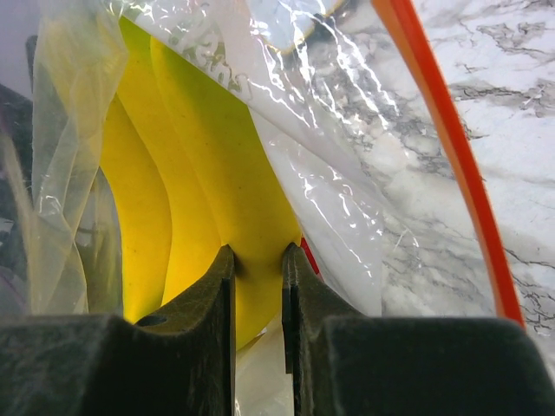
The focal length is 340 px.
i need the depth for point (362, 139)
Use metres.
0.384 metres
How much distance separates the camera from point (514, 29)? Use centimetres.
34.9 centimetres
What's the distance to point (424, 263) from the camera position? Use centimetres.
27.3 centimetres
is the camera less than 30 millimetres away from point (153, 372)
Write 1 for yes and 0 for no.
0
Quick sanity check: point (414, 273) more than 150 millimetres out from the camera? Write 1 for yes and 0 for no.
1
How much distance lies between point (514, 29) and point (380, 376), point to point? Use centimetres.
44.1 centimetres
